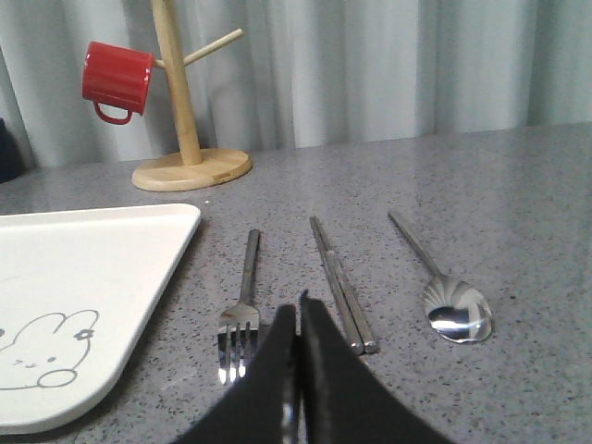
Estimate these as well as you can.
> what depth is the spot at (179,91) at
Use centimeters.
~54.2 centimeters.
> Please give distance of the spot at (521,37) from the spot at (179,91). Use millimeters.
~445 millimeters.
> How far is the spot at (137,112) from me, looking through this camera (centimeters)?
~52.2 centimeters.
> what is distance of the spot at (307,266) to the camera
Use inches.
~13.4 inches.
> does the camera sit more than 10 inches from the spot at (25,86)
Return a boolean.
True
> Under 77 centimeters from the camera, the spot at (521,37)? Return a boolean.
True
